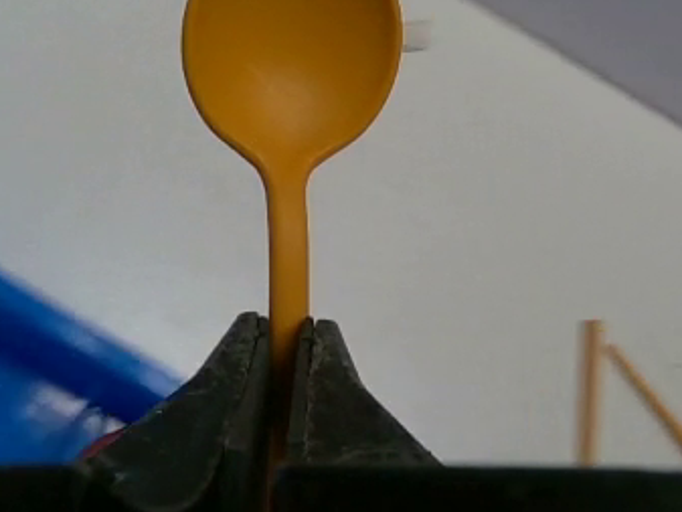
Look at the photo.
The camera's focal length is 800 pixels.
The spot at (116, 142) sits 42.1 cm from the camera.
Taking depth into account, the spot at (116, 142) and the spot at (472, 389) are 24.0 cm apart.
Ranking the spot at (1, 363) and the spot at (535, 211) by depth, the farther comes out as the spot at (535, 211).
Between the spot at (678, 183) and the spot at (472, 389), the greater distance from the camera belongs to the spot at (678, 183).
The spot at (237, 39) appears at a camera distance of 14.8 cm.
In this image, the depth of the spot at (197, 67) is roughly 14.5 cm.
